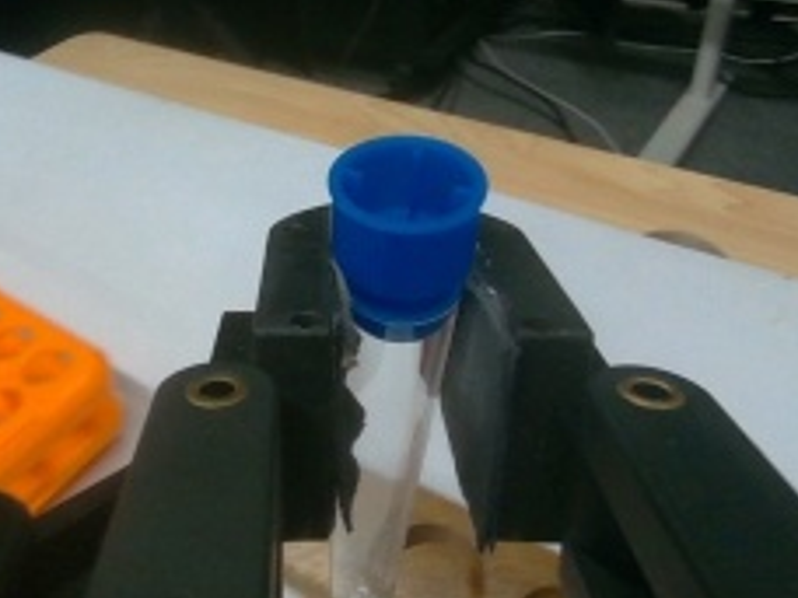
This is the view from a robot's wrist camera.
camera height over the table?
about 0.248m
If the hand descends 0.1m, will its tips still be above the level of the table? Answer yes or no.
yes
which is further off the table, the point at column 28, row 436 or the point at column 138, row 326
the point at column 28, row 436
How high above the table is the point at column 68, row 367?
about 0.042m
